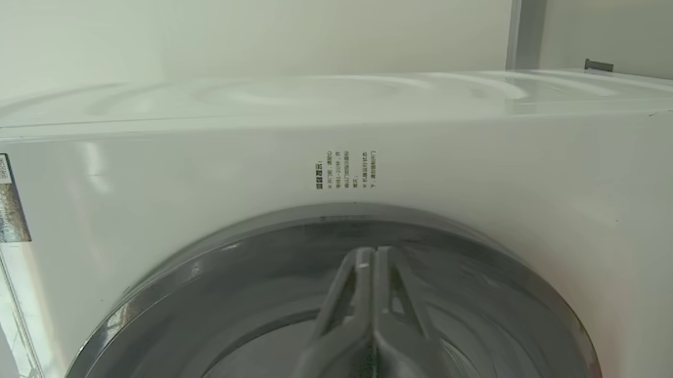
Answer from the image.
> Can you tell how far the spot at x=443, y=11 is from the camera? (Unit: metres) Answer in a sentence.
The distance from the camera to the spot at x=443, y=11 is 0.912 metres.
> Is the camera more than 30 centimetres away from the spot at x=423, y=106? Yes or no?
yes
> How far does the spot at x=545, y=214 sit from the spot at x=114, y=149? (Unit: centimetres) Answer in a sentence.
A straight line from the spot at x=114, y=149 to the spot at x=545, y=214 would be 34.8 centimetres long.
